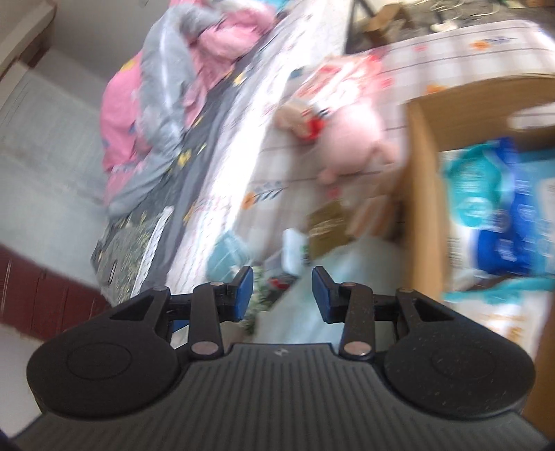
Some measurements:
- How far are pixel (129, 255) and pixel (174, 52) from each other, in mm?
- approximately 638 mm
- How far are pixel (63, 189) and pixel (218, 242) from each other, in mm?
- approximately 2398 mm
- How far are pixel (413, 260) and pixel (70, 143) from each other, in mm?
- approximately 2792 mm
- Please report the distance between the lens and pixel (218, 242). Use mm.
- approximately 431 mm
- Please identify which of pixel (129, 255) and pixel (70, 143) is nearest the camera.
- pixel (129, 255)
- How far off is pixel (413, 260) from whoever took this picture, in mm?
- approximately 136 mm
